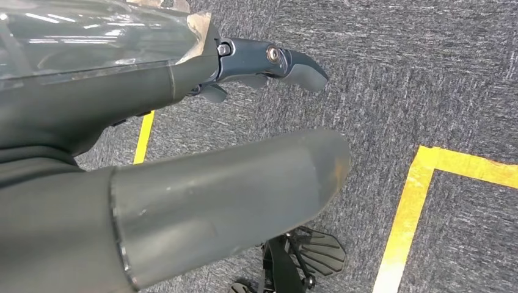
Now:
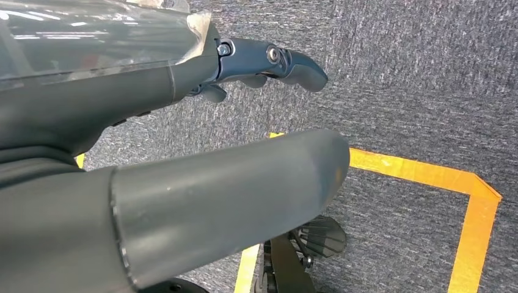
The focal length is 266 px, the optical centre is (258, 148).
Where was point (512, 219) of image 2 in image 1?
out of view
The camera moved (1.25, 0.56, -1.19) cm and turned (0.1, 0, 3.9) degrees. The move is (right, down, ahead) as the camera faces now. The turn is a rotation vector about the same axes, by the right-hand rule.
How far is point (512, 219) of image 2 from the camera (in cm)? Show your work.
Match in image 1: out of view, so can't triangulate
Estimated depth ≈ 32.5 cm
